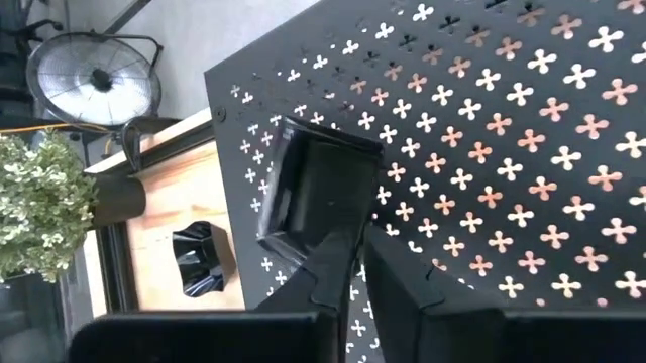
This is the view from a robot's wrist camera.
- What is the distance between the camera and the square mini plate at pixel 309,187 in metres? Digits only.
= 0.130
- Give the depth of the point at 513,198 relative to the camera. Give it in metres. Digits only.
= 0.110
- I'm checking: the point at 493,24 further than 0.065 m from the camera? Answer yes or no.
= Yes
